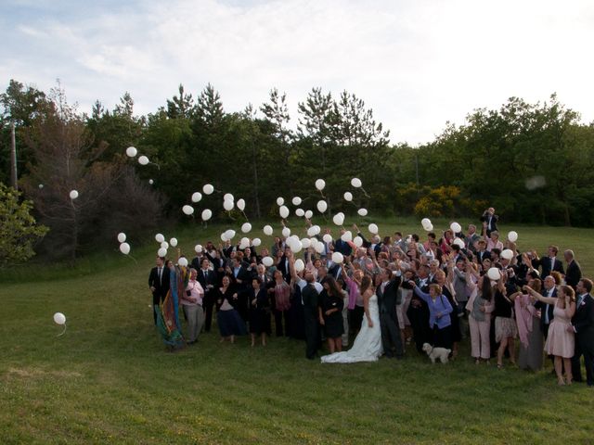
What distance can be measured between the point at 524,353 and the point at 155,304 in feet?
27.6

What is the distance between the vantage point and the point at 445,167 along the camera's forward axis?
1988 inches

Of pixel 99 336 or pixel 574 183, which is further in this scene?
pixel 574 183

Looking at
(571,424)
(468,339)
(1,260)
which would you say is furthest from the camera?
(1,260)

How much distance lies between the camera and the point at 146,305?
18047 mm

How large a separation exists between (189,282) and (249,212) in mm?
27339

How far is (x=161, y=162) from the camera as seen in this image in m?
41.9

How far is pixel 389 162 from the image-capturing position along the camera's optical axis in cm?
5397

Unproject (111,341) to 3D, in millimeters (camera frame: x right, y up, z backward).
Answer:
(-4684, -3017, -13492)

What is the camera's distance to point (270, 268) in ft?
45.5

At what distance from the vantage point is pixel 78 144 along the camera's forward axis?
1272 inches

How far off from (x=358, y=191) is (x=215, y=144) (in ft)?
35.8

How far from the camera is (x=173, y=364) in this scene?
11.1 meters

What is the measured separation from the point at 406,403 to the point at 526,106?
39.1 metres

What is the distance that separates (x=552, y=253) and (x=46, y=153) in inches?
1155

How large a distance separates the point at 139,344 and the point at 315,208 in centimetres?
2763

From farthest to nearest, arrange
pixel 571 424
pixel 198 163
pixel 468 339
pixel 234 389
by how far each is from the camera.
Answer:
1. pixel 198 163
2. pixel 468 339
3. pixel 234 389
4. pixel 571 424

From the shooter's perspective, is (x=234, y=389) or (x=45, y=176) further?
(x=45, y=176)

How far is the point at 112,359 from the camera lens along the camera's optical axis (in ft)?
38.2

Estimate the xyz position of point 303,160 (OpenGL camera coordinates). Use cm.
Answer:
(47, 419, -3625)

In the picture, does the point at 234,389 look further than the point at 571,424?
Yes

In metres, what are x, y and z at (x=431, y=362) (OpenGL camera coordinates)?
(2.62, -2.74, -10.41)

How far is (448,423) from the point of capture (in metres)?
7.63
